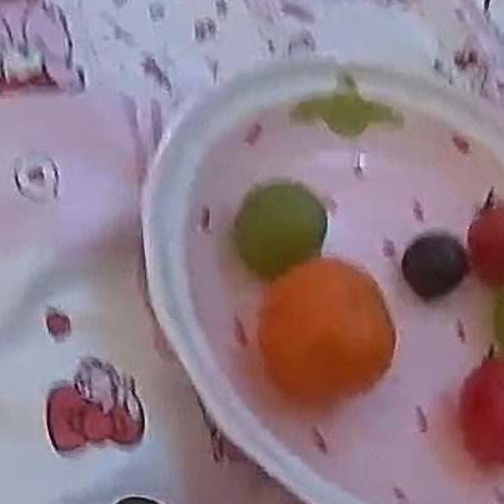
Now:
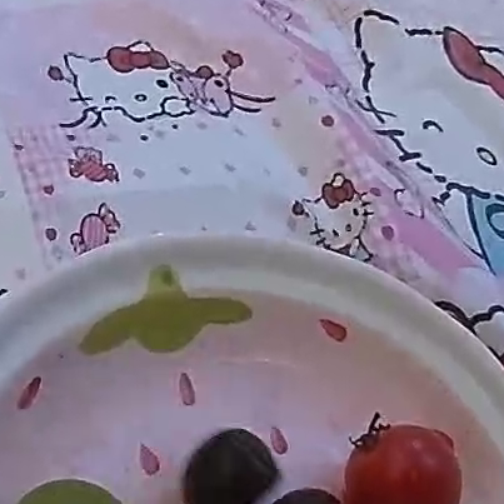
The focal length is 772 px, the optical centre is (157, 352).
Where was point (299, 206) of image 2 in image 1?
[438, 64]
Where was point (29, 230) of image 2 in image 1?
[254, 39]
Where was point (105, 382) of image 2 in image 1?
[304, 143]
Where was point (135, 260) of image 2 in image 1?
[327, 66]
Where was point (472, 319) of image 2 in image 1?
out of view
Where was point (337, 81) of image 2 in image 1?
out of view
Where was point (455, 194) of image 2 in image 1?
out of view
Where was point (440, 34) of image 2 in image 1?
out of view
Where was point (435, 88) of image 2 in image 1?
out of view
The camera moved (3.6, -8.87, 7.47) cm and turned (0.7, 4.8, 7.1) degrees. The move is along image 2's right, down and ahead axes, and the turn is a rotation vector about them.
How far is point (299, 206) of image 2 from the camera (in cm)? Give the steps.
Same point in image 1: (438, 64)
Lens distortion: too large to triangulate
Depth by eye ≈ 24.1 cm
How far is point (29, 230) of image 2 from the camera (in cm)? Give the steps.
Same point in image 1: (254, 39)
Lens distortion: too large to triangulate
Depth by eye ≈ 21.7 cm
